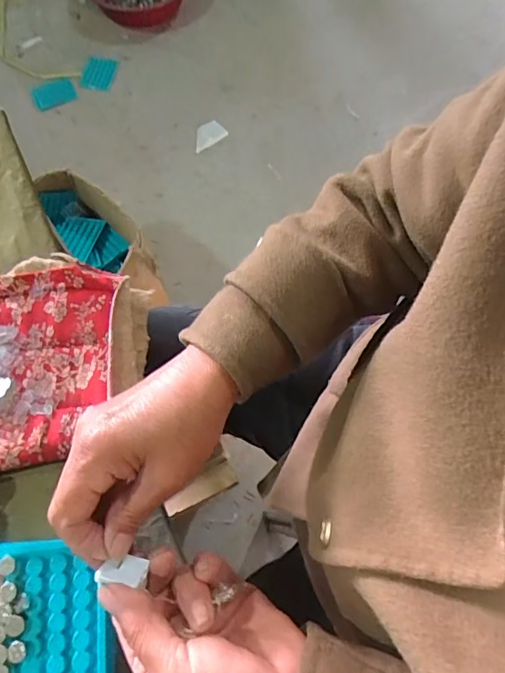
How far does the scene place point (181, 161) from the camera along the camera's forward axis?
1.310 m

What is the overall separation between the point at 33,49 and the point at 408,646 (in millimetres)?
1723

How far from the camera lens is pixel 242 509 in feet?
3.310

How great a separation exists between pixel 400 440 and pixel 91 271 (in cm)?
29.3

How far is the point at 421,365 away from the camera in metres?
0.220

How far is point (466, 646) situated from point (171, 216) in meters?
1.189

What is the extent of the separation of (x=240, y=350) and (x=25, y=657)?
236 mm

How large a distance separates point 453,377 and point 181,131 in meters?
1.289

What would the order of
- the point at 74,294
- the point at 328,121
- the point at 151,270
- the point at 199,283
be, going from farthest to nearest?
the point at 328,121 → the point at 199,283 → the point at 151,270 → the point at 74,294

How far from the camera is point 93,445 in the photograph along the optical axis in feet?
0.791

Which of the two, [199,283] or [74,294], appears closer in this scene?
[74,294]

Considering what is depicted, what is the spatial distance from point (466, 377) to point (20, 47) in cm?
169.6

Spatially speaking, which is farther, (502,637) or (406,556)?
(406,556)

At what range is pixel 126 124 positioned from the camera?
1.323m

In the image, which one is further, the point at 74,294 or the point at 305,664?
the point at 74,294

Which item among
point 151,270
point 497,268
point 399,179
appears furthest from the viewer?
point 151,270

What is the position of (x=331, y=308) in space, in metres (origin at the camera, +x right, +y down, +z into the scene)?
(0.051, -0.018, 0.300)

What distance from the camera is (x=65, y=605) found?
307 mm

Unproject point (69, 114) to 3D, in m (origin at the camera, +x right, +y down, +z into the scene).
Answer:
(-0.542, -0.657, 1.333)

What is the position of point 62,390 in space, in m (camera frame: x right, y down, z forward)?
(-0.153, 0.044, 0.370)

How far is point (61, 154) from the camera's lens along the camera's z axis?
1.270 m

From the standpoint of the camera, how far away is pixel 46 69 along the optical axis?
138.3 centimetres

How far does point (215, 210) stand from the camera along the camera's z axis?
52.31 inches
